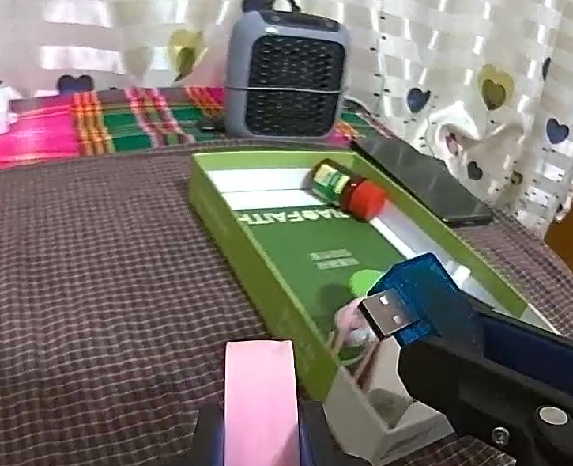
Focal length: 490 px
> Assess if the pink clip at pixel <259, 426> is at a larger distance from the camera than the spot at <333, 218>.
No.
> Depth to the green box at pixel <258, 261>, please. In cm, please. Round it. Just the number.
26
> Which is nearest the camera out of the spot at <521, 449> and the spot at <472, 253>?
spot at <521, 449>
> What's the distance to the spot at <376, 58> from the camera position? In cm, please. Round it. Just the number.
65
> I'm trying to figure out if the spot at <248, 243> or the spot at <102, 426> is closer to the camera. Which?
spot at <102, 426>
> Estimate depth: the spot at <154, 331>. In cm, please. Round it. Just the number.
24
